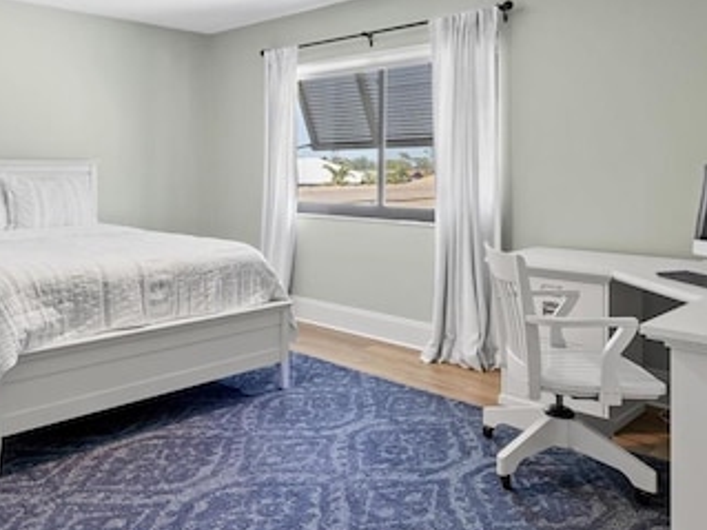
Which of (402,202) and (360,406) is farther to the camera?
(402,202)

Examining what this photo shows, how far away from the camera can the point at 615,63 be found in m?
3.54

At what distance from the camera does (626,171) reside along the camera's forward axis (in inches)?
141

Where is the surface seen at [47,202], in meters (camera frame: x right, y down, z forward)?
(-2.05, -0.40, 4.02)

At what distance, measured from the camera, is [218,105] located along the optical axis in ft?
17.9

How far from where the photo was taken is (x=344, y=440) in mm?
2946

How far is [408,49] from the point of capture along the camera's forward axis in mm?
4267

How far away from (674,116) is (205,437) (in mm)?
2680

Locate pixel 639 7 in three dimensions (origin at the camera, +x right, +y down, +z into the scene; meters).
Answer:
(1.40, -1.30, 3.43)

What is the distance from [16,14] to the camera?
161 inches

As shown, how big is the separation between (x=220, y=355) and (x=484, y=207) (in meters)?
1.81

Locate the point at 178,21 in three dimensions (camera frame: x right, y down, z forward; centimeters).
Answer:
(-142, -199, 491)

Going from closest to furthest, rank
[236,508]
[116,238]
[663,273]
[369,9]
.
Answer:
[236,508] → [663,273] → [116,238] → [369,9]

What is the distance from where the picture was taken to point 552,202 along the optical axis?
3837mm

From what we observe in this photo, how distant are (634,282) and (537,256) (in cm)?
65

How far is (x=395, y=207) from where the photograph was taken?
4.62 m

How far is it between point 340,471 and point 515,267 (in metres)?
1.03

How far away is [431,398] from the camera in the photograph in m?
3.52

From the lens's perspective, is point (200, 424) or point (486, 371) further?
point (486, 371)

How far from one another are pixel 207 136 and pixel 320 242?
1.56 m

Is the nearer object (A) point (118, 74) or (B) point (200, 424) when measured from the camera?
(B) point (200, 424)

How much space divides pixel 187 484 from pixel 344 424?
2.87ft

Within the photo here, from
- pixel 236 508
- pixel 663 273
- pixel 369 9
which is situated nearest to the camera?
pixel 236 508
